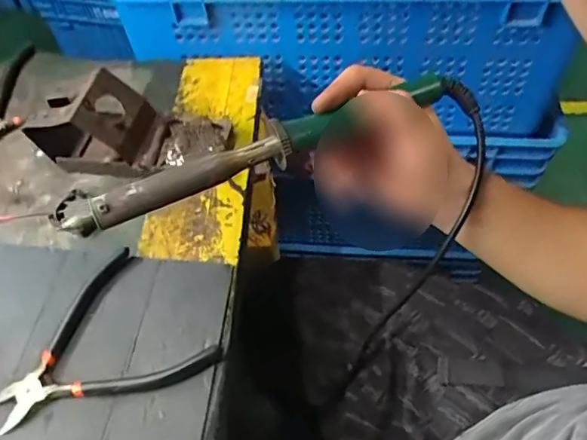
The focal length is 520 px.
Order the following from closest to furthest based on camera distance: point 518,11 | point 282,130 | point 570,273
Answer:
point 282,130, point 570,273, point 518,11

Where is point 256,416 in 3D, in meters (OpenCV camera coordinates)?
(-0.048, 0.253, 0.667)

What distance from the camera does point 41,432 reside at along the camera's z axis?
13.87 inches

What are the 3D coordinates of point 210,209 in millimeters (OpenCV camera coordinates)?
(-75, -10, 468)

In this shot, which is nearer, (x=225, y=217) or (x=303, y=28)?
(x=225, y=217)

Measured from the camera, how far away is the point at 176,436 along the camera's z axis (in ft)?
1.151

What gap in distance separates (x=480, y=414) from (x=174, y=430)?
272mm

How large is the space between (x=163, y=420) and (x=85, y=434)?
0.171 ft

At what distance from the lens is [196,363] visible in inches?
14.62

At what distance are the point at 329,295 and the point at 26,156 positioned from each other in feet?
1.154

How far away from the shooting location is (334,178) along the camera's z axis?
353 mm

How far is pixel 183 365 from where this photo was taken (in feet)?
1.211

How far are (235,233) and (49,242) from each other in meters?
0.163

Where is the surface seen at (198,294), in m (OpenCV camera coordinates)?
(-0.079, 0.062, 0.426)

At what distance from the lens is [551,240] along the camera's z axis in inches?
16.09

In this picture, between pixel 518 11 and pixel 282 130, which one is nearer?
pixel 282 130

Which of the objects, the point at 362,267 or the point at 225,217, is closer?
the point at 225,217

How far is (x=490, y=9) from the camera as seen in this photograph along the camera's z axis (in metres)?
0.550

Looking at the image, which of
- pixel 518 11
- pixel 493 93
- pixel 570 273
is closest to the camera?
pixel 570 273

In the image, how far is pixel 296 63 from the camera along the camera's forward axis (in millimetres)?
641

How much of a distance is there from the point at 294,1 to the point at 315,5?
23 mm

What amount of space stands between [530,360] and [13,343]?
0.445 metres

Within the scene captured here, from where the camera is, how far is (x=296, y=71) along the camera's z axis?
649 millimetres
